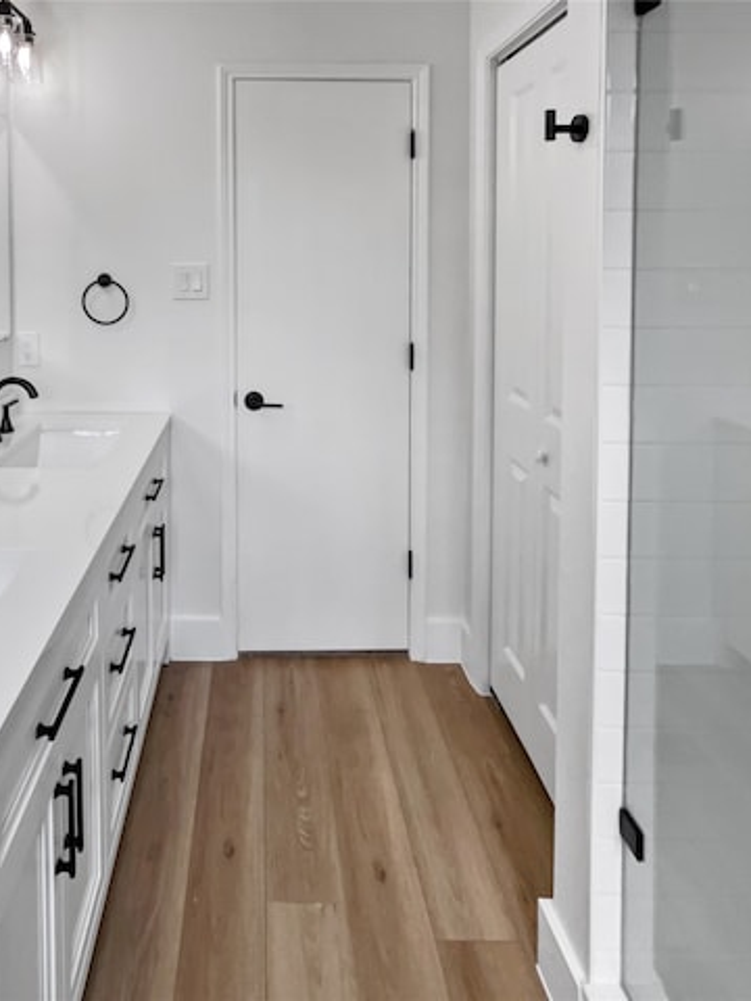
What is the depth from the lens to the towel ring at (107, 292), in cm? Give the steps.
Opposite edges: (87, 283), (125, 318)
True size parallel to the image plane: about 17.7 cm
Apparent size = sqrt((125 - 87)^2 + (318 - 283)^2) = 52 px
Focal length: about 1280 px
Depth = focal length * true size / apparent size = 1280 * 17.7 / 52 = 435.7 cm
